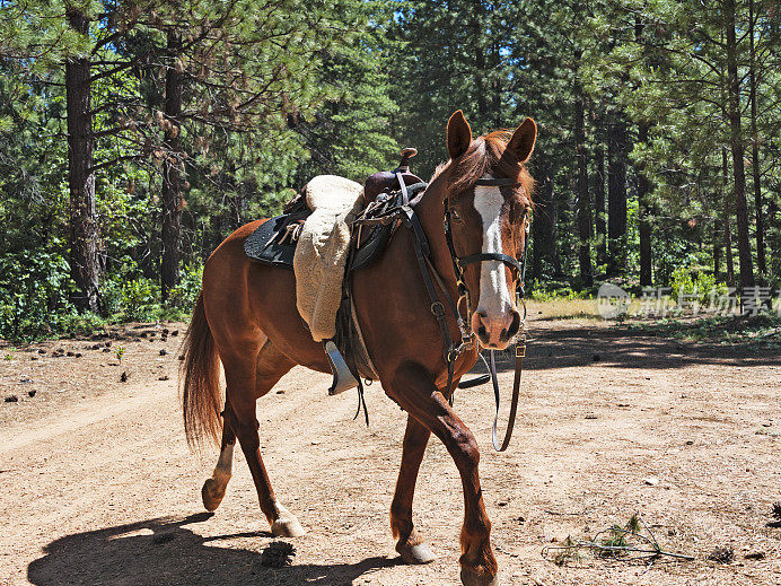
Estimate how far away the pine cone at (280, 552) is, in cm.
401.6
